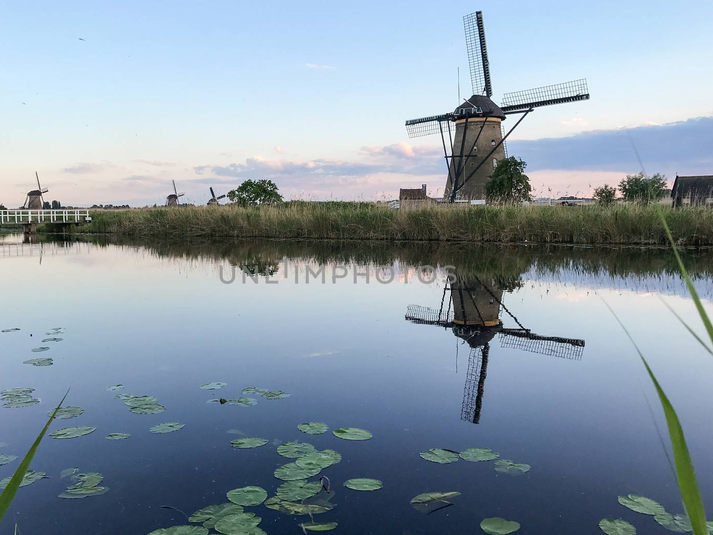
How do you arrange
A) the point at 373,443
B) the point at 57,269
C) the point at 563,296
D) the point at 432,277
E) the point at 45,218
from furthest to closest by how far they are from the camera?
the point at 45,218 > the point at 57,269 > the point at 432,277 > the point at 563,296 > the point at 373,443

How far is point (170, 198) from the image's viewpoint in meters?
52.9

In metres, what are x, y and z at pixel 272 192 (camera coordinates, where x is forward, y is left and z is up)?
(33.46, 5.14, 4.57)

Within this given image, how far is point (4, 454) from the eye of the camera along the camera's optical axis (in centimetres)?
267

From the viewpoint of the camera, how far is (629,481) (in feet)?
8.33

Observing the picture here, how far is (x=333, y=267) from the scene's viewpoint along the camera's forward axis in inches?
424

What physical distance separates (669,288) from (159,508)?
7.71 metres

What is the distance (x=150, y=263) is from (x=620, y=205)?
476 inches

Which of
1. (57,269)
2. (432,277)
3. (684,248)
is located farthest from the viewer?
(684,248)

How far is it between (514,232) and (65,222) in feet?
84.8

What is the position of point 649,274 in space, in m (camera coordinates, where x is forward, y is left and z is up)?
(9.31, -4.85, -0.12)

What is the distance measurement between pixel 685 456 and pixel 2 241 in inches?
1028

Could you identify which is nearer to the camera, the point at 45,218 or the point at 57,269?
the point at 57,269

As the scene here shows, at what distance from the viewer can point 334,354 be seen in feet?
15.3

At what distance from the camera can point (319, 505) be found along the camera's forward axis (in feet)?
7.43

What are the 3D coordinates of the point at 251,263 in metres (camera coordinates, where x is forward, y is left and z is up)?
(11.78, 2.27, 0.09)

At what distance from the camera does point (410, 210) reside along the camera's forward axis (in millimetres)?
17073

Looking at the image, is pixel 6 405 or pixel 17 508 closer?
pixel 17 508

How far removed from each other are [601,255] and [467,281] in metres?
5.24

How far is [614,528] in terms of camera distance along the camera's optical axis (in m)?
2.14

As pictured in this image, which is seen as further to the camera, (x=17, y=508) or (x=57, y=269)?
(x=57, y=269)

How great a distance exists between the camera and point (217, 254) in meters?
14.1

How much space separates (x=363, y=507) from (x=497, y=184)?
23468 millimetres
